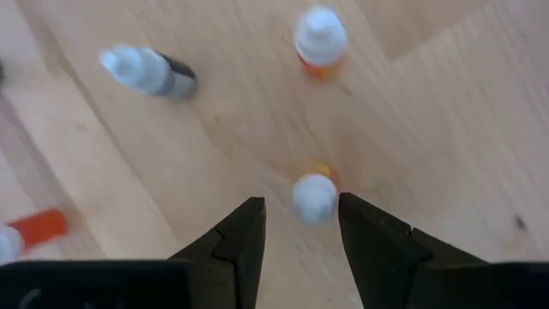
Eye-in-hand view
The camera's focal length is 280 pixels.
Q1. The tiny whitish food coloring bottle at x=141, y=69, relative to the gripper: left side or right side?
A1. Left

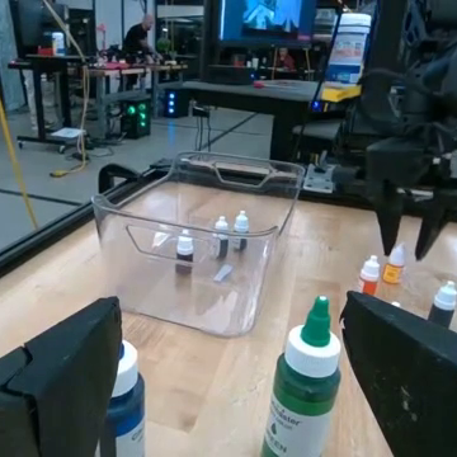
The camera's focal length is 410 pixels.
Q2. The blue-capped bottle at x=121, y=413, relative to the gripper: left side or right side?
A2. Left

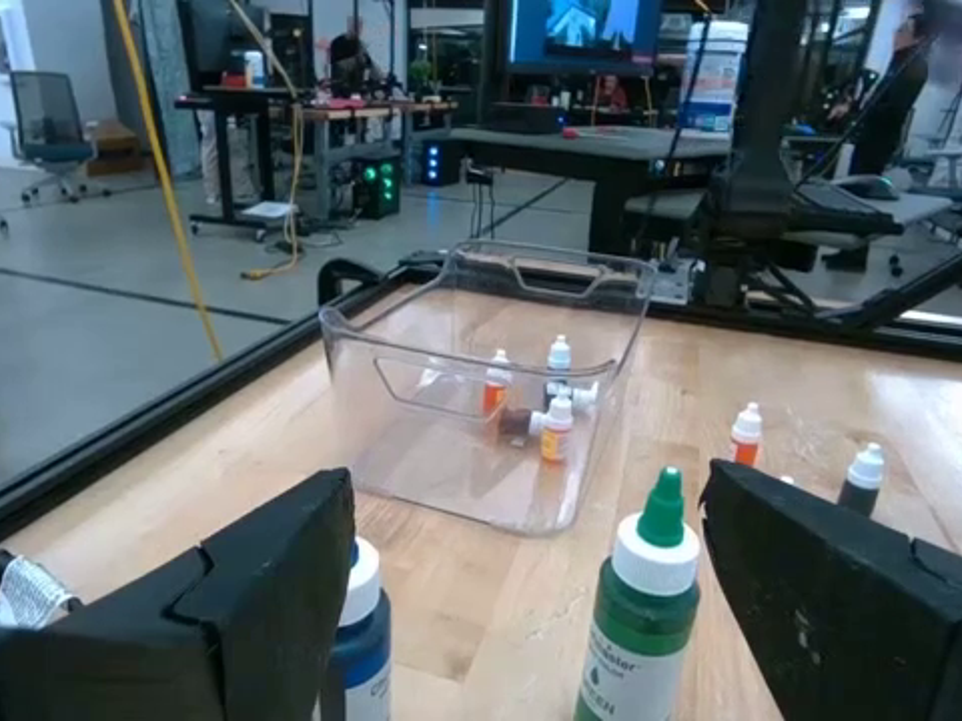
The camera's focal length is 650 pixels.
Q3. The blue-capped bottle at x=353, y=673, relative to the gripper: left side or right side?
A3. Left

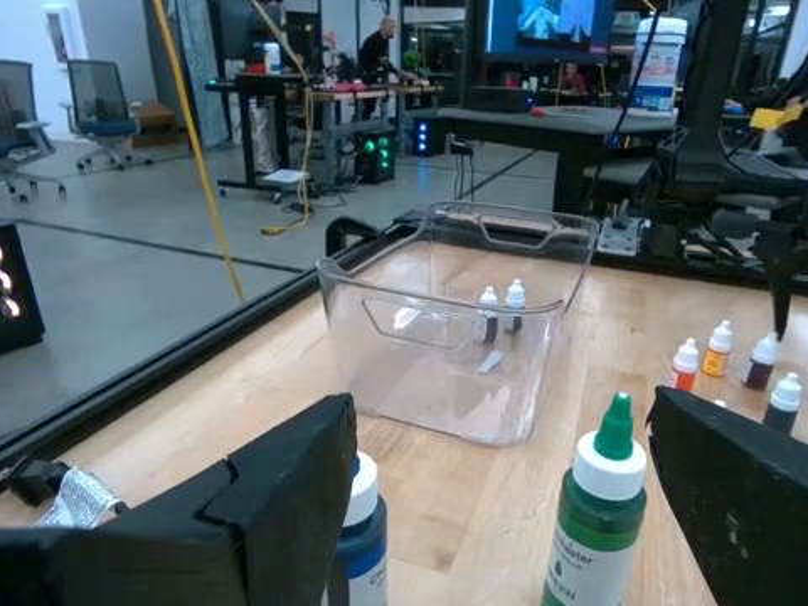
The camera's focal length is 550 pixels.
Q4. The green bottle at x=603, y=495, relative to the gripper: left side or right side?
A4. Right

